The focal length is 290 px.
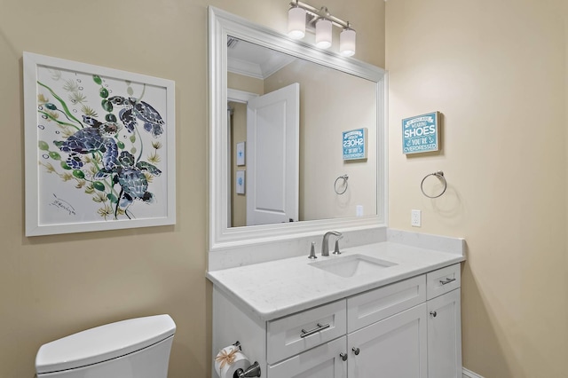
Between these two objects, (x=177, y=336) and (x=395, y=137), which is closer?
(x=177, y=336)

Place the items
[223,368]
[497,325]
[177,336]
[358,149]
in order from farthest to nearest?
[358,149] > [497,325] > [177,336] > [223,368]

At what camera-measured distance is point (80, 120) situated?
1191mm

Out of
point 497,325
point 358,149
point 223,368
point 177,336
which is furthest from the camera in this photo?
point 358,149

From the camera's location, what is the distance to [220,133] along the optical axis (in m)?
1.51

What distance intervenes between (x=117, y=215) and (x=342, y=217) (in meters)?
1.40

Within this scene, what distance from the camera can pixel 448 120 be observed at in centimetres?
188

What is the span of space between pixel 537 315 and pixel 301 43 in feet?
6.55

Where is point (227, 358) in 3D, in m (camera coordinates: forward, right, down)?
(1.13, -0.22, 0.65)

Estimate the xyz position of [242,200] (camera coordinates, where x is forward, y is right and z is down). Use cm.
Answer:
(162, -23, 6)

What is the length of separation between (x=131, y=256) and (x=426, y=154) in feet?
6.13

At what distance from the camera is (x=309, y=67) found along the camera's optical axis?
1.92 meters

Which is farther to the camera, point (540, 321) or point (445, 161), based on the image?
point (445, 161)

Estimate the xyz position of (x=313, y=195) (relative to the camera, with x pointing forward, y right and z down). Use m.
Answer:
(1.98, 0.20, 0.04)

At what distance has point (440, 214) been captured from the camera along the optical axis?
1928mm

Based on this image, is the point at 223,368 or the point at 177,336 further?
the point at 177,336

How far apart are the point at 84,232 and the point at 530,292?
7.11 feet

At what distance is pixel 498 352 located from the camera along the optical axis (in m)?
1.66

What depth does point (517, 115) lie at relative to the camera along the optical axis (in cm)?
158

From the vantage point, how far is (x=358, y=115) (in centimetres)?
219

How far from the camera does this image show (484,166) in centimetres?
171

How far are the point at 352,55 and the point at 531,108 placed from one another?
3.56 feet

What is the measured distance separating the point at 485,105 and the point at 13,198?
232 centimetres
